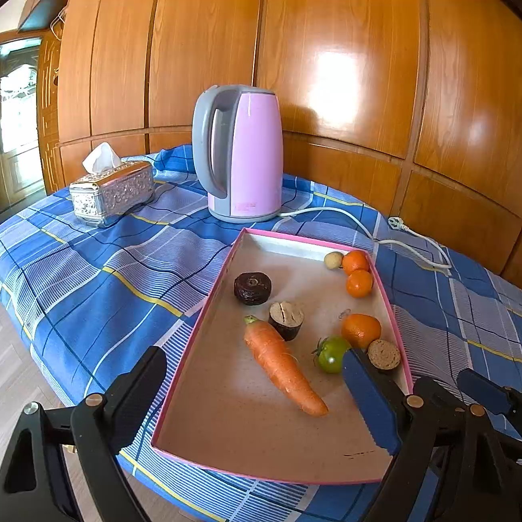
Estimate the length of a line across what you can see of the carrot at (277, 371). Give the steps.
Real size ≈ 2.6 cm
Opposite edges: (268, 378), (295, 360)
Size in the image = √((295 − 268)² + (378 − 360)²) = 32 px
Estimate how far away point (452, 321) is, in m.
0.278
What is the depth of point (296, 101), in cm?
46.3
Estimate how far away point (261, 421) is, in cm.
16.6
